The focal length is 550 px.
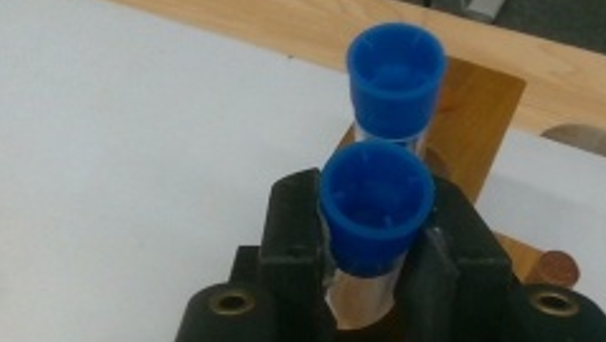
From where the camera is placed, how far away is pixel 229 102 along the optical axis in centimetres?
26.7

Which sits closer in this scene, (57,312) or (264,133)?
(57,312)

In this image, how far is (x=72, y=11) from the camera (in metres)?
0.319

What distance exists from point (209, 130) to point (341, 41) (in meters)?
0.112

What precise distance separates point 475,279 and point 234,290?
0.102 ft

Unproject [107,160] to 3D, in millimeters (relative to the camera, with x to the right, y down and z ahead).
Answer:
(-87, -4, 247)

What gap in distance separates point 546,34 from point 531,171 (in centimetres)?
118.8

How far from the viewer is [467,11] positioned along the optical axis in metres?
1.314

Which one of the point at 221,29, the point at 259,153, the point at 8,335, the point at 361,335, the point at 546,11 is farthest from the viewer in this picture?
the point at 546,11

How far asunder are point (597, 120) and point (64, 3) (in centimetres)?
30.1

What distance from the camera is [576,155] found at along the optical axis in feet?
0.790

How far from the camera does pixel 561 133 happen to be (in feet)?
0.897

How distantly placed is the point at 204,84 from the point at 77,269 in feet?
0.361

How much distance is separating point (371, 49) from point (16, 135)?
230 millimetres

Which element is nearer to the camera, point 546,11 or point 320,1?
point 320,1

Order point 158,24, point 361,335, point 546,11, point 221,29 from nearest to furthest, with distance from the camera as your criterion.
1. point 361,335
2. point 158,24
3. point 221,29
4. point 546,11

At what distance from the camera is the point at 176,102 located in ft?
0.882

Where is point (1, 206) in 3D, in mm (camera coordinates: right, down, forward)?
(-128, 15, 233)

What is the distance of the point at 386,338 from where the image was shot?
86 millimetres

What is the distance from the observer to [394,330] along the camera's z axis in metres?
0.087

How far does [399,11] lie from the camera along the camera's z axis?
0.344m

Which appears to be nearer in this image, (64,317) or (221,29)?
(64,317)

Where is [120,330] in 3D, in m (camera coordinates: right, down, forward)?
(-0.065, 0.057, 0.196)
